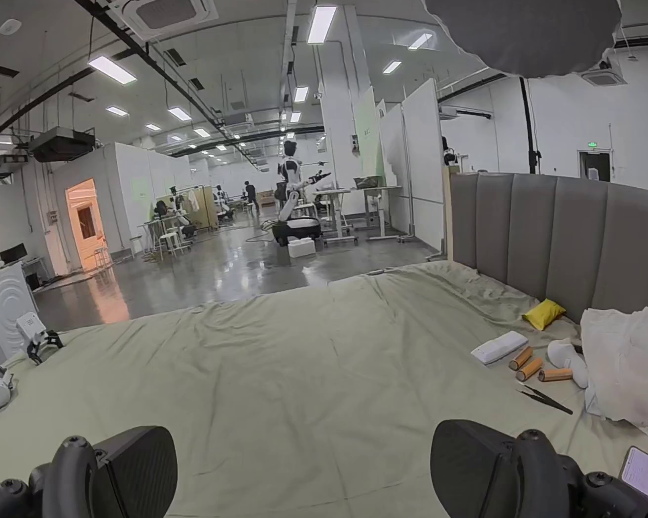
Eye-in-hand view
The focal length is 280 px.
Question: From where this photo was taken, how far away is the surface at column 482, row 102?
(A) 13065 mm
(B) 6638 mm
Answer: B

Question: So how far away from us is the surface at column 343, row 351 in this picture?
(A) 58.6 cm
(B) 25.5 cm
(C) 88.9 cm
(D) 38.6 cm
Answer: A

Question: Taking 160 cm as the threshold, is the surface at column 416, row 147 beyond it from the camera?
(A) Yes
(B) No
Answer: A

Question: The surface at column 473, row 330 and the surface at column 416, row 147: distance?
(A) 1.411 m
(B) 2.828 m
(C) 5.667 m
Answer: B

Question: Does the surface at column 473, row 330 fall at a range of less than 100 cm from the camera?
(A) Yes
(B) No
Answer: A

